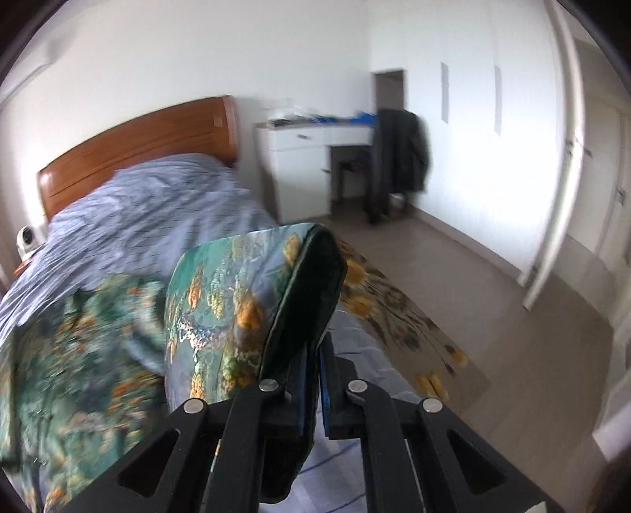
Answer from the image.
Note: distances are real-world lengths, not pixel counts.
The vector from pixel (360, 145) to pixel (232, 108) has a length of 1.03 metres.
Pixel (360, 145) sits 1.70 metres from the camera.
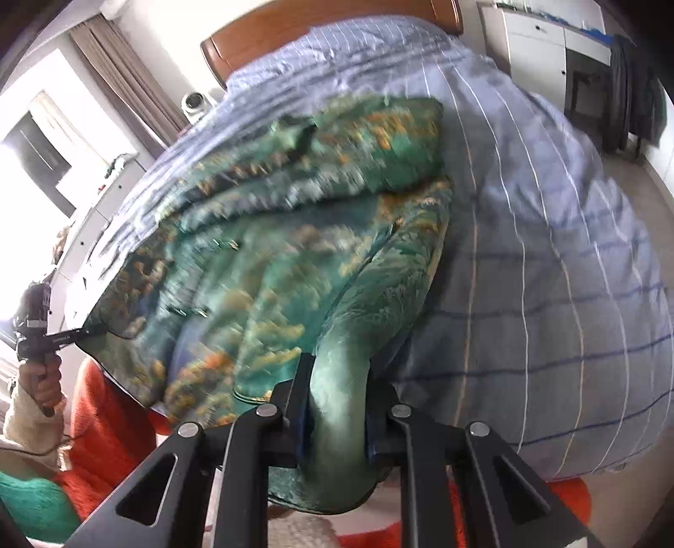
The vector from pixel (493, 465) to pixel (385, 200) has a length of 0.25 metres.
Pixel (385, 200) sits 0.25 metres from the camera.
